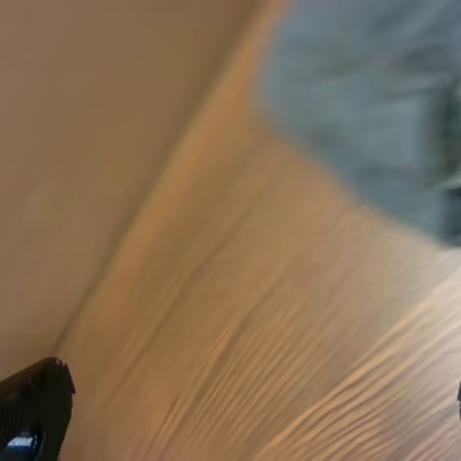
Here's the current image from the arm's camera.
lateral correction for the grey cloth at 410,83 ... right
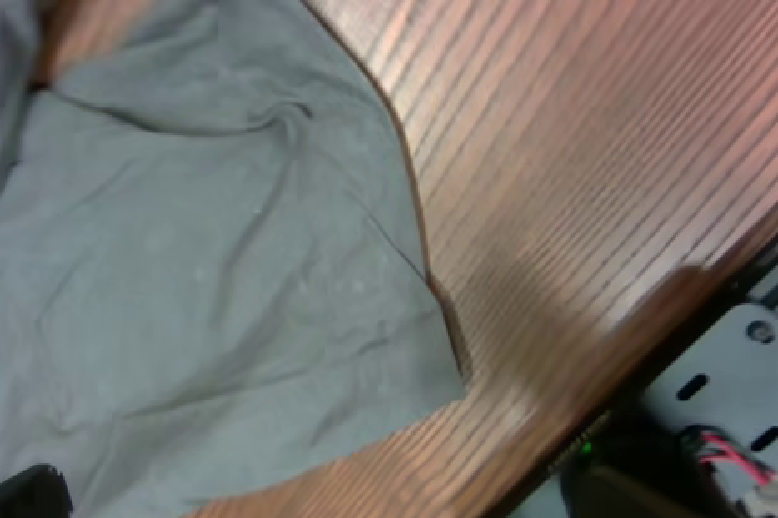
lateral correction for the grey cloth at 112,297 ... left
